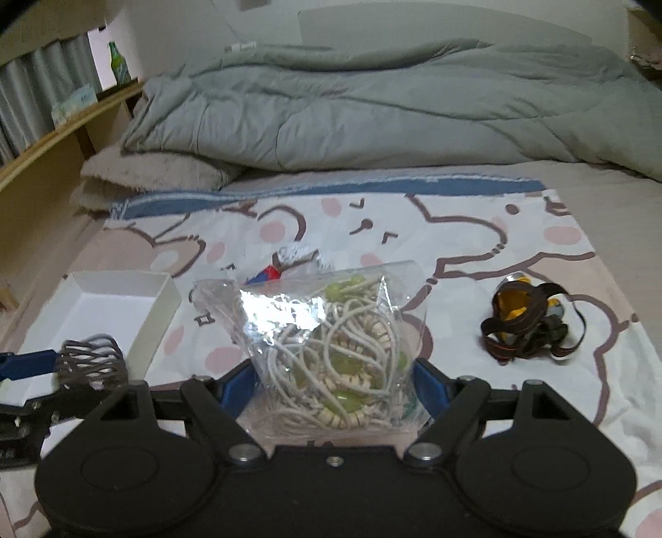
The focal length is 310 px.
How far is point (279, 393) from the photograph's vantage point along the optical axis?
0.394ft

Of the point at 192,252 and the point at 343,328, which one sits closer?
the point at 343,328

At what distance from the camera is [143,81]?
0.783 m

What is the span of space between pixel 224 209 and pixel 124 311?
0.265 metres

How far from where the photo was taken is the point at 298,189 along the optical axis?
22.56 inches

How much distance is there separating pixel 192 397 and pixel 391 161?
2.082ft

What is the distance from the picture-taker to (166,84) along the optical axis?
0.558m

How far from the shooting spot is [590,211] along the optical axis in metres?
0.433

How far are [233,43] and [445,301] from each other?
1.206 meters

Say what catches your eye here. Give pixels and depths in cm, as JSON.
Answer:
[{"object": "cartoon-bear printed sheet", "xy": [476, 232], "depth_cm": 42.3}, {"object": "shallow white cardboard box", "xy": [120, 304], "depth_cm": 43.2}]

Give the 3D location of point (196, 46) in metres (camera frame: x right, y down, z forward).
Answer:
(-0.564, -0.968, 0.853)

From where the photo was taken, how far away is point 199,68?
691 millimetres

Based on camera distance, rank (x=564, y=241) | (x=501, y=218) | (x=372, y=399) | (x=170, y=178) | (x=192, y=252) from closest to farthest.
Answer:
(x=372, y=399)
(x=564, y=241)
(x=501, y=218)
(x=192, y=252)
(x=170, y=178)

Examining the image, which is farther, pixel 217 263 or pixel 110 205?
pixel 110 205

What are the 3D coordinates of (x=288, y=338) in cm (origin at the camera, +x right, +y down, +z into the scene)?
(-2.0, 2.1, 12.5)

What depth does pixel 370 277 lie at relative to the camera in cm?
13.5

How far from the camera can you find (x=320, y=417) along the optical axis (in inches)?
4.68

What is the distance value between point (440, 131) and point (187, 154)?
0.581m
